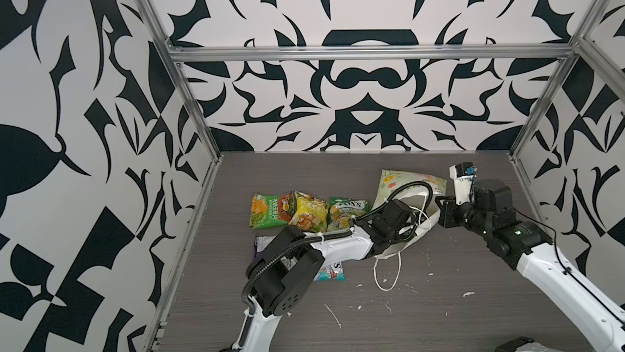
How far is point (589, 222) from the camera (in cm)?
89.6
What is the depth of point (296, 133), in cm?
121.3
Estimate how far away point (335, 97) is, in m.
1.09
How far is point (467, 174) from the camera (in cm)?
69.7
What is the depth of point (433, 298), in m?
0.88
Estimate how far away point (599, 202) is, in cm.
86.8
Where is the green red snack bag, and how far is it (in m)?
(267, 211), 1.021 m
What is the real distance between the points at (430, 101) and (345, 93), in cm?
30.1
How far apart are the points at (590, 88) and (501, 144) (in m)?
0.39
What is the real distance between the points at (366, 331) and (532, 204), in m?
0.75
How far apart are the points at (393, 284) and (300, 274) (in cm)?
39.5
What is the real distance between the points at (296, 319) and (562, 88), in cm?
108.0
